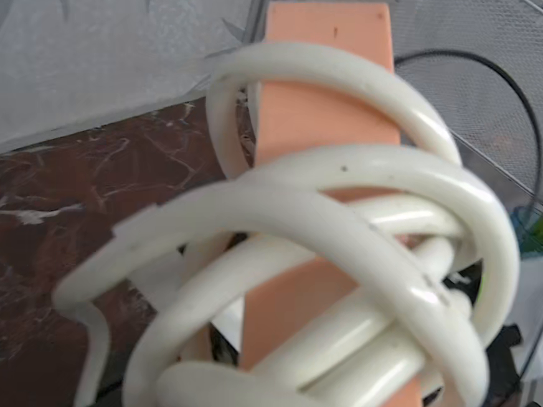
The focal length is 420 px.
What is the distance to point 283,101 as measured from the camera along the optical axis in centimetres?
8.6

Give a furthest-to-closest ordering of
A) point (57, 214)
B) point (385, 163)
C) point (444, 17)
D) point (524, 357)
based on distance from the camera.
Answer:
1. point (444, 17)
2. point (57, 214)
3. point (524, 357)
4. point (385, 163)

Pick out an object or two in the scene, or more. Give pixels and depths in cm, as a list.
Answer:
- strip [327, 86]: 8.4 cm

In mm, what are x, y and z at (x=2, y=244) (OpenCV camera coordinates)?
(-282, 44, 493)

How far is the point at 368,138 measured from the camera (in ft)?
0.262

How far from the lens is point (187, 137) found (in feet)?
2.369

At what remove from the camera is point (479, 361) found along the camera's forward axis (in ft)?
0.187

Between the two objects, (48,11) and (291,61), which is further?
(48,11)

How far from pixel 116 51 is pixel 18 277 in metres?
0.350

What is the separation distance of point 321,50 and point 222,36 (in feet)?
2.627

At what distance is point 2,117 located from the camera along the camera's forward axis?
0.603 m

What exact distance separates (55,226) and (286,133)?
1.680 ft

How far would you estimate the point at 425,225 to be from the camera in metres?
0.067

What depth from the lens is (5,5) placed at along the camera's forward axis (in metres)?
0.534

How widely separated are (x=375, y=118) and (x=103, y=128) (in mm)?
652

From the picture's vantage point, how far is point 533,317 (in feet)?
0.754

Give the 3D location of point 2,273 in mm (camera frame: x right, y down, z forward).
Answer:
(-270, 70, 470)

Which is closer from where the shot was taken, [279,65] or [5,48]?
[279,65]
